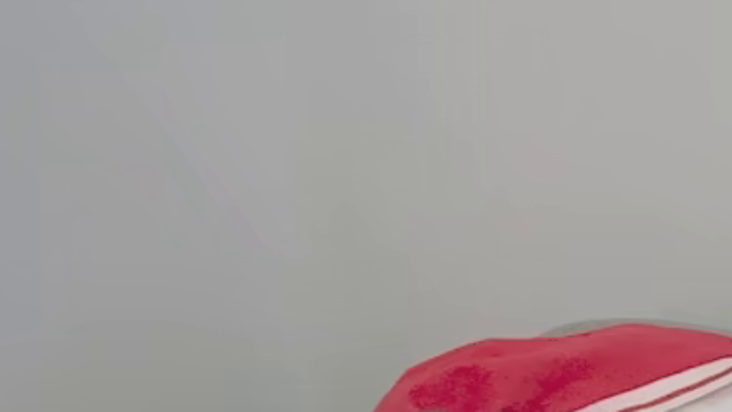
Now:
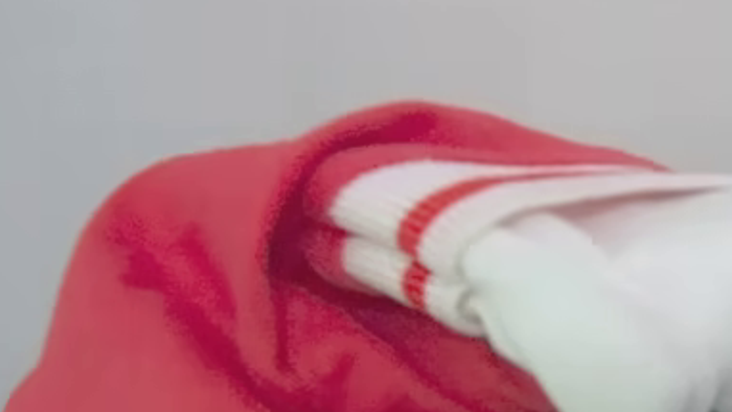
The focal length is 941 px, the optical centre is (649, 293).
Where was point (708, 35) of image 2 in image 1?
[637, 146]
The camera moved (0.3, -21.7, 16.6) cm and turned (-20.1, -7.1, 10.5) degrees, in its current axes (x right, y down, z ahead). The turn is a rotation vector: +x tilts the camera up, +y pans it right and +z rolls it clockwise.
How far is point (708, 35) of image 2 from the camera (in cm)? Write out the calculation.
Same point in image 1: (637, 146)
Lens distortion: small
Without the rotation = (637, 146) rotated by (20.1, 7.1, -10.5) degrees = (697, -234)
Shift in y = -234 - 35 = -269 px
Pixels from centre = -234 - 293 = -527 px
Depth = (focal length * move down - pixels from centre * move ahead) / shift = (941 * (-21.7) - (-527) * 16.6) / (-269) = (-20419.7 - (-8748.2)) / (-269) = -11671.5 / (-269) = 43.4 cm
